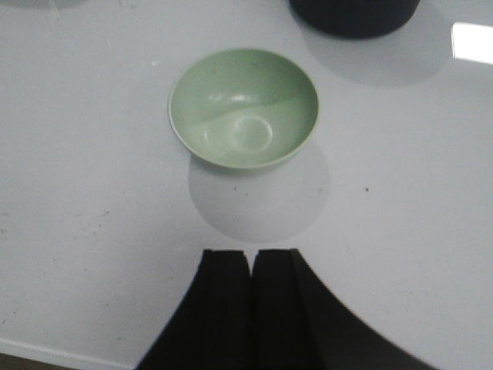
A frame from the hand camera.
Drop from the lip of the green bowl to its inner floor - 4.8 centimetres
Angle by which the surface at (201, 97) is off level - 72°
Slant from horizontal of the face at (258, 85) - 70°
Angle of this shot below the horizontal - 64°
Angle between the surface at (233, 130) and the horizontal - 2°
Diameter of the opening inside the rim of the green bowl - 12.9 centimetres
